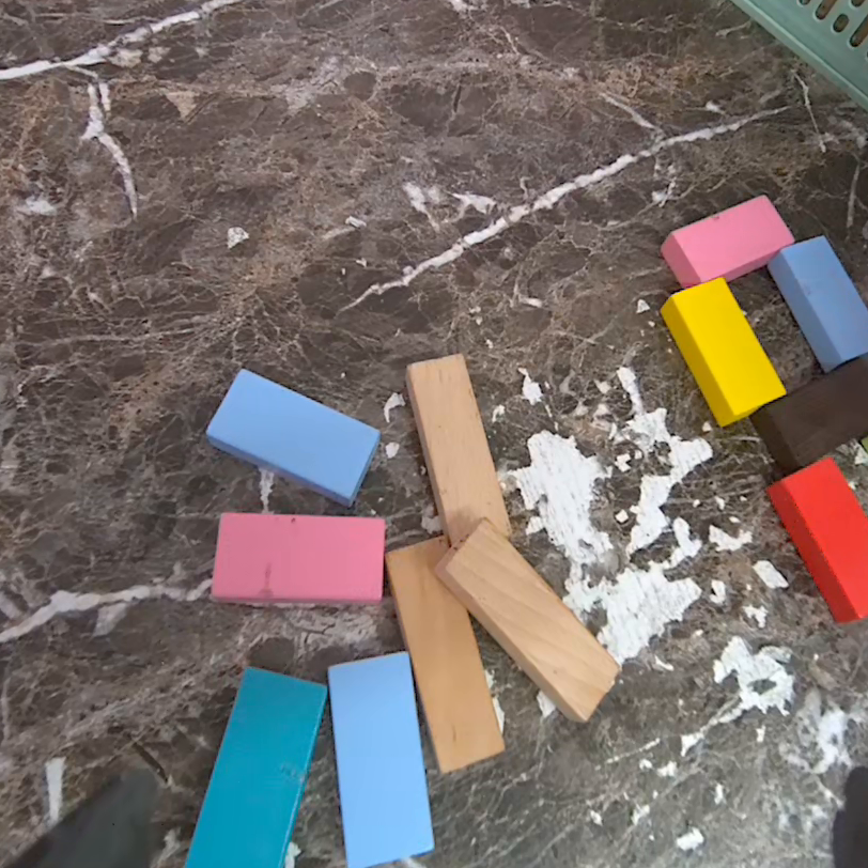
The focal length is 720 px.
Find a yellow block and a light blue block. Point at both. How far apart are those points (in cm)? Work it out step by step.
Yellow block: at (702, 314), depth ~ 33.1 cm
Light blue block: at (267, 425), depth ~ 28.0 cm
Difference across the image ~ 19.0 cm
Depth difference = 33.1 - 28.0 = 5.1 cm
Straight-line distance = sqrt(difference across the image**2 + depth difference**2) = sqrt(19.0**2 + 5.1**2) = 19.7 cm
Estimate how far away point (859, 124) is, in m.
0.417
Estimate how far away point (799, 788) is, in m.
0.279
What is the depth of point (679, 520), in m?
0.310
